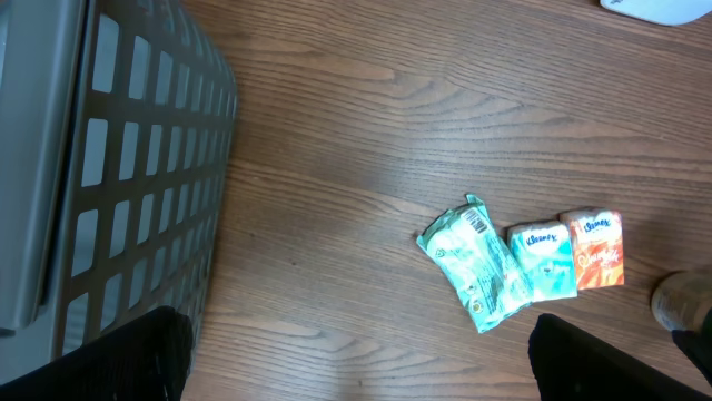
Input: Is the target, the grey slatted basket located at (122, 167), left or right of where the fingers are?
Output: left
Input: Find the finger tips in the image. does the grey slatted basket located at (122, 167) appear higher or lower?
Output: higher
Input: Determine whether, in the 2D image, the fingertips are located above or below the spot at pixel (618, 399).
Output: above
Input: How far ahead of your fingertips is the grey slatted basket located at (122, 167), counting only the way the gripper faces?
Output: 0.075 metres
